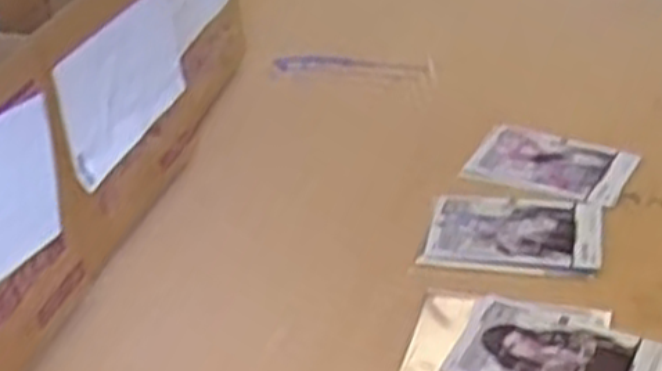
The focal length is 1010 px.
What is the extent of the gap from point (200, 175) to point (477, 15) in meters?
0.748

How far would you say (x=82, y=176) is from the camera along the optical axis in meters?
0.548

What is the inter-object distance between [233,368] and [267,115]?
26.9 centimetres

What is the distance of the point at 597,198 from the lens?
623 mm

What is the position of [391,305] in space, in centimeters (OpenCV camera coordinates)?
(3.3, 6.5, 55.1)

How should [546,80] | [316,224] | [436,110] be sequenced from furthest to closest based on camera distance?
[546,80], [436,110], [316,224]

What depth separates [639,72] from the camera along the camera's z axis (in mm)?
1276

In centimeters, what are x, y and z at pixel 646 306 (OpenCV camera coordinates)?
(16.8, 6.5, 53.3)

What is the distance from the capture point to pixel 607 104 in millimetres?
1358

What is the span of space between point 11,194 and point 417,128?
31.1 centimetres

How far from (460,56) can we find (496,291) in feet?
3.014

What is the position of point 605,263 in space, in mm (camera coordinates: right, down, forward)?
(155, 44, 561)

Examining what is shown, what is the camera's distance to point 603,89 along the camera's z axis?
4.361ft

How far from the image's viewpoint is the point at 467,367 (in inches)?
19.80

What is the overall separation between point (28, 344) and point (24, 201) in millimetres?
71

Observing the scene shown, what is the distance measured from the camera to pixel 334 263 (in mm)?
586

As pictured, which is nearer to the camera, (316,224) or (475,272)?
(475,272)

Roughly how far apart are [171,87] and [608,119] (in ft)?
2.940

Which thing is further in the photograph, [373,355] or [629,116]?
[629,116]

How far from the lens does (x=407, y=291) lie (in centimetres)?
55.7

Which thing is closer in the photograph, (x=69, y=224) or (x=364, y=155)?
(x=69, y=224)

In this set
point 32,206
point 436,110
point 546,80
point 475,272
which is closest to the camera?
point 32,206

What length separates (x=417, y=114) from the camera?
72.2 centimetres
